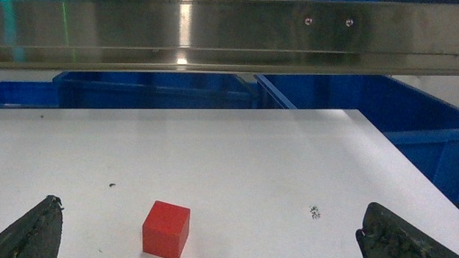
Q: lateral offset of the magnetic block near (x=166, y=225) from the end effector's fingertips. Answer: 0.9 inches to the left
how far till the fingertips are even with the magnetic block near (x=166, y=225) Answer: ~6.1 inches
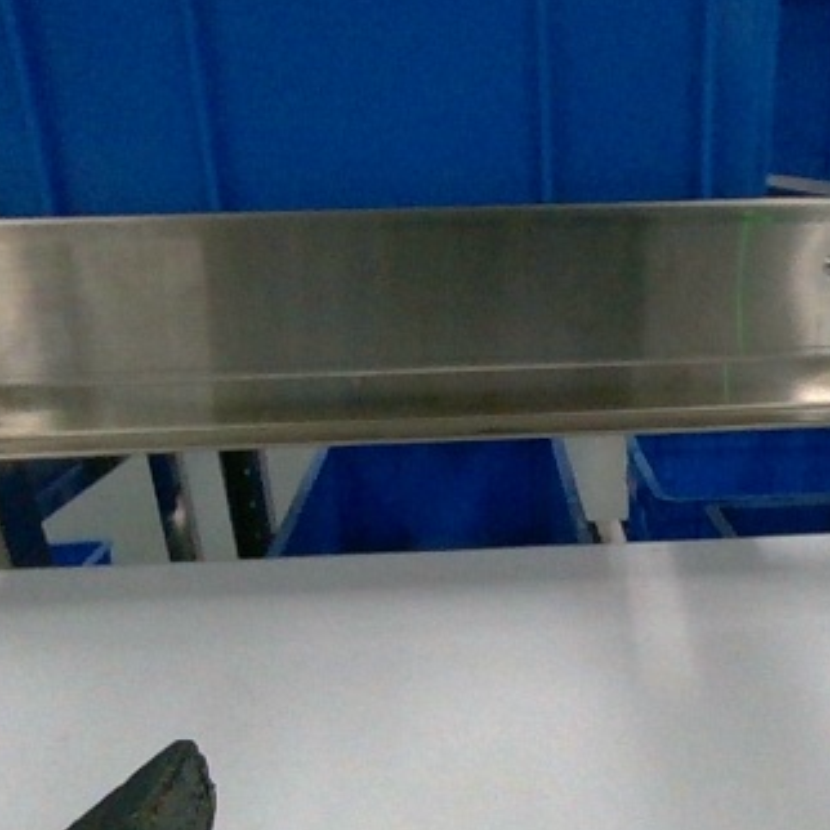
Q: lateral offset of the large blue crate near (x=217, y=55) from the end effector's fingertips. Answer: 5.4 inches to the left
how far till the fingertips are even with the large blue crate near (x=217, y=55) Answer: ~14.4 inches
